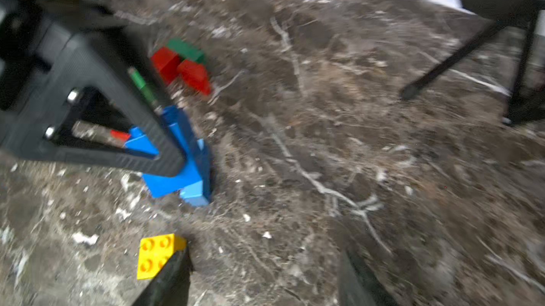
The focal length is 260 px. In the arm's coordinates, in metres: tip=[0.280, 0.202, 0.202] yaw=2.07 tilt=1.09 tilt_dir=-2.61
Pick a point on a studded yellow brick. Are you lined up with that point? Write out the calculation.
Studded yellow brick: pixel (159, 247)
Spot straight below the gripper: (271, 294)
Error right in the image ≈ -0.102 m
Error up in the image ≈ 0.032 m
Image right, in the arm's axes = (cos(yaw), sin(yaw)) = (cos(2.07), sin(2.07)) = (-0.479, 0.878)
Image up, in the arm's axes = (-sin(yaw), cos(yaw)) = (-0.878, -0.479)
Move = error right × image right + error up × image up = -0.102 × (-0.479, 0.878) + 0.032 × (-0.878, -0.479) = (0.021, -0.105) m
Goal = tip + move = (0.280, 0.202) + (0.021, -0.105) = (0.301, 0.097) m
Distance to move = √(0.021² + (-0.105)²) = 0.107 m
Lined up (within 0.02 m)? 0.107 ≥ 0.02, so no
